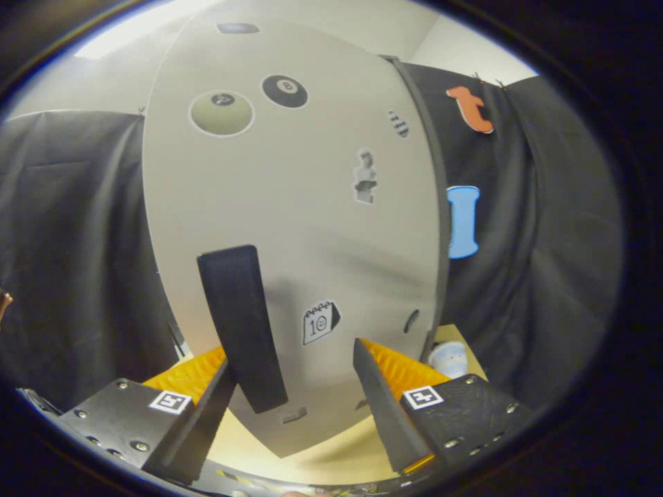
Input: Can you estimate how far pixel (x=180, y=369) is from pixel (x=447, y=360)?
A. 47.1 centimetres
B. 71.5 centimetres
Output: B
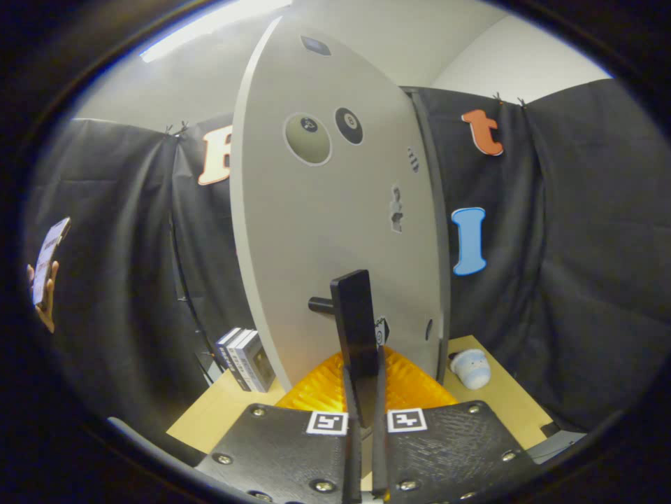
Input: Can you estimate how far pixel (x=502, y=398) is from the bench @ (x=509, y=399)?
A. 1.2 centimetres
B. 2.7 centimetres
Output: B
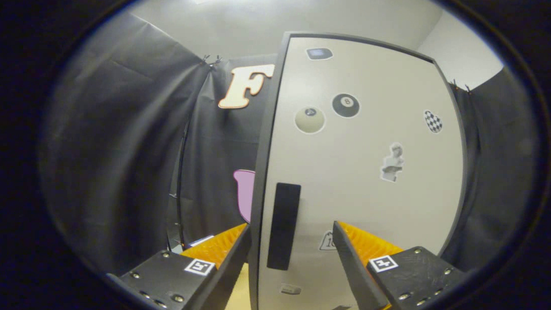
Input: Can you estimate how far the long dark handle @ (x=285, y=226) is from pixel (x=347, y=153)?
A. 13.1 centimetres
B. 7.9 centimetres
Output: A
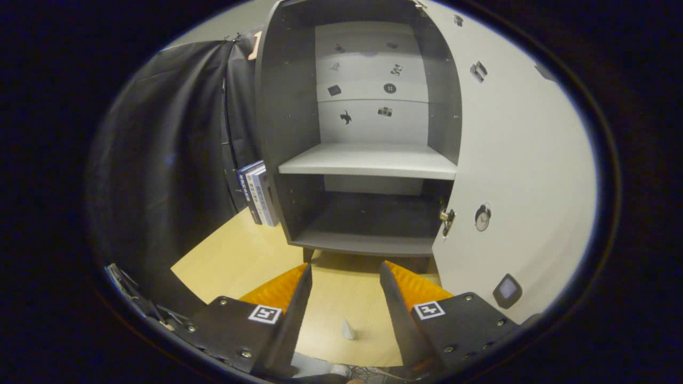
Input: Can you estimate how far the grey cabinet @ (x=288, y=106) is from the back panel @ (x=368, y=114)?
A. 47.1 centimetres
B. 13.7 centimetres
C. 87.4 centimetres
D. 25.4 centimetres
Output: D
